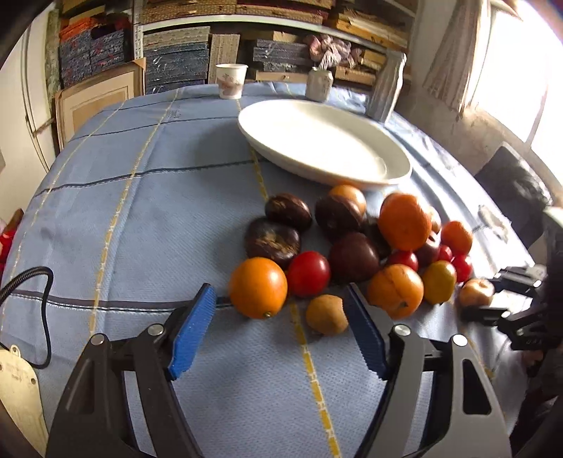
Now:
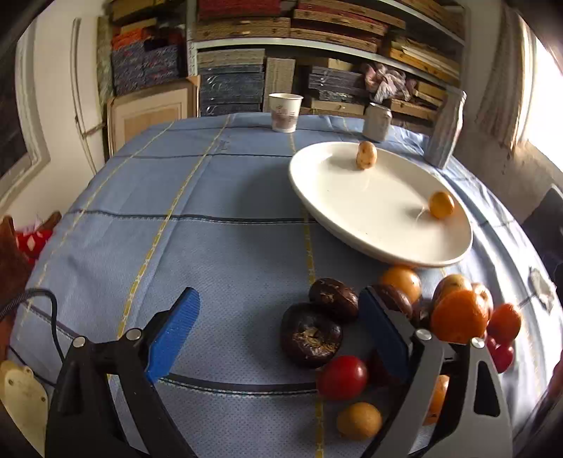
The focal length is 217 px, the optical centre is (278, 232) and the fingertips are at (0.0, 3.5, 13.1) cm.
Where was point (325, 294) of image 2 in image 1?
[277, 202]
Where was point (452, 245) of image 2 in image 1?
[392, 170]
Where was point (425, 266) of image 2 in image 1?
[368, 185]
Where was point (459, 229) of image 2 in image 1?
[397, 160]
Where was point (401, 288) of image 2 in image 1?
[347, 196]
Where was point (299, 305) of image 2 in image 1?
[258, 219]
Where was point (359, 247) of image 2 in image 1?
[306, 174]
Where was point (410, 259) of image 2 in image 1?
[353, 177]
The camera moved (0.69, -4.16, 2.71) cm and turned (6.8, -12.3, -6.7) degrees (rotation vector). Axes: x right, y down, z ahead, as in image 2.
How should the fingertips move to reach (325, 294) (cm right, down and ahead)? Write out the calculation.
Same point in image 1: (277, 202)
Lens distortion: small
Corrected for the turn = (277, 202) rotated by (-6.8, 12.3, 6.7) degrees = (326, 230)
Shift in y = 230 - 294 = -64 px
Pixels from centre = 230 - 232 = -2 px
Depth = (focal length × move down - pixels from centre × move ahead) / shift = (217 × (-4.16) - (-2) × 2.71) / (-64) = (-902.72 - (-5.42)) / (-64) = -897.3 / (-64) = 14.0 cm
Right of the camera ≈ 3.2 cm
Down from the camera ≈ 4.2 cm
From the fingertips = (right, down, depth) - fingertips = (3.2, 4.2, 14.0) - (0.0, 3.5, 13.1) = (3.2, 0.7, 0.9) cm
Between the fingers? maybe
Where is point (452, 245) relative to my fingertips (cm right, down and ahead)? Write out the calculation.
Same point in image 1: (392, 170)
Lens distortion: too large to triangulate
Depth by eye ≈ 19.5 cm
Right of the camera ≈ 20.7 cm
Down from the camera ≈ 1.5 cm
From the fingertips = (right, down, depth) - fingertips = (20.7, 1.5, 19.5) - (0.0, 3.5, 13.1) = (20.7, -2.0, 6.4) cm
Between the fingers? no
